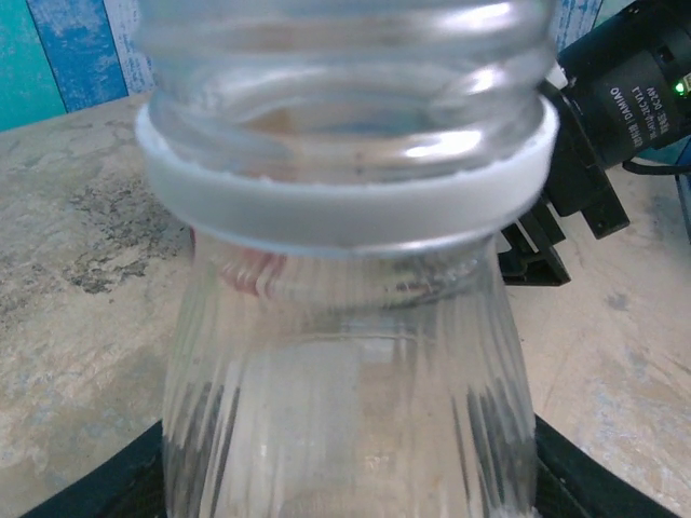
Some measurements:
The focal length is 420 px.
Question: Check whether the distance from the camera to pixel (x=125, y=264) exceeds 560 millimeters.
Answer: No.

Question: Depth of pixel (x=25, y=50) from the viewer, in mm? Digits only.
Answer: 493

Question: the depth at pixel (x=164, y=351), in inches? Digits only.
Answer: 9.8

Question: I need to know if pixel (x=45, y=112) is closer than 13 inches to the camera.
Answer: No.

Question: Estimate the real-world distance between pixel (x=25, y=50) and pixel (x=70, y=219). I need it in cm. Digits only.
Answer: 29.6

